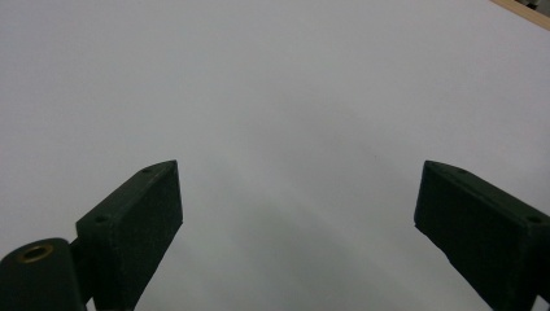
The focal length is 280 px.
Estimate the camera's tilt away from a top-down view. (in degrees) 32
